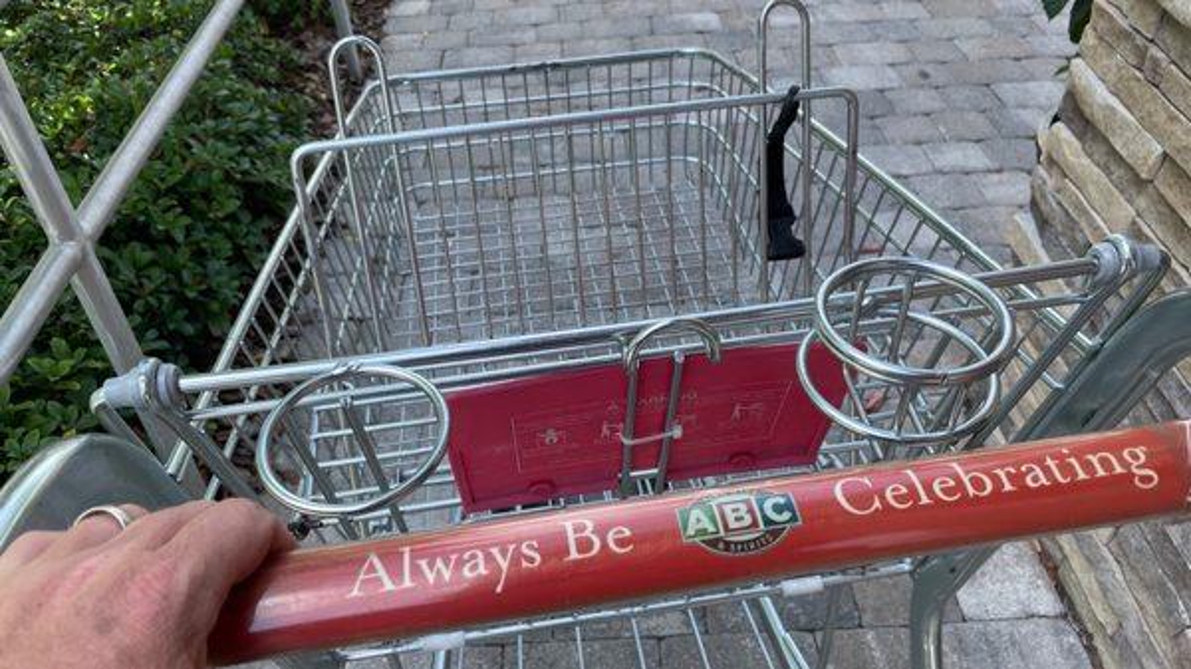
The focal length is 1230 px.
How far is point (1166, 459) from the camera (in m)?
0.488
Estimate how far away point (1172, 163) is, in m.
0.882
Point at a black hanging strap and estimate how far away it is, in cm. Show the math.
Position in the image: (779, 185)
Opposite edges: (781, 259), (793, 86)
Size in pixels = √((793 - 781)² + (259 - 86)²) = 173 px
Physical size ≈ 12.5 cm
Depth = focal length × physical size / size in pixels = 1230 × 12.5 / 173 = 88.9 cm
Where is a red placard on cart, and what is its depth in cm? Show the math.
Position in the image: (594, 415)
Opposite edges: (451, 451), (844, 388)
Size in pixels = √((844 - 451)² + (451 - 388)²) = 398 px
Physical size ≈ 21.4 cm
Depth = focal length × physical size / size in pixels = 1230 × 21.4 / 398 = 66.1 cm
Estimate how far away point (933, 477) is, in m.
0.488
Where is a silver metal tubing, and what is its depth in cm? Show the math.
Position in the image: (592, 330)
Opposite edges: (187, 386), (1092, 267)
Size in pixels = √((1092 - 187)² + (386 - 267)²) = 913 px
Physical size ≈ 42.6 cm
Depth = focal length × physical size / size in pixels = 1230 × 42.6 / 913 = 57.4 cm
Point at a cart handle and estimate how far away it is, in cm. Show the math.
Position in the image: (703, 540)
Opposite edges: (219, 628), (1188, 461)
Size in pixels = √((1188 - 219)² + (628 - 461)²) = 983 px
Physical size ≈ 38.2 cm
Depth = focal length × physical size / size in pixels = 1230 × 38.2 / 983 = 47.8 cm
